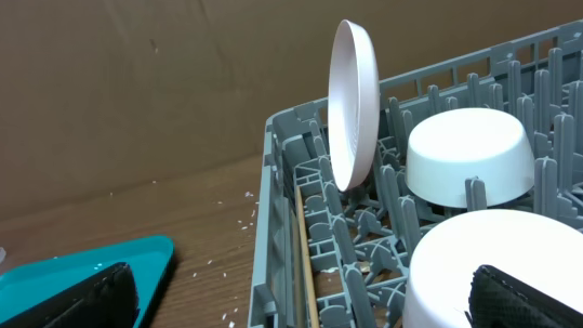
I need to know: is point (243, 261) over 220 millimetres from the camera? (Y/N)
Y
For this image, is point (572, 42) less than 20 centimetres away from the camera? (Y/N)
N
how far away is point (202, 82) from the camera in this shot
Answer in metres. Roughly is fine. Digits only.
0.59
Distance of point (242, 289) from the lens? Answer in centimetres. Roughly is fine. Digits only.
36
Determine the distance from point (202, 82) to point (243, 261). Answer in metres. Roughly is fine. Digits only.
0.33
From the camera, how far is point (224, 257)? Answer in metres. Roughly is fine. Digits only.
0.42
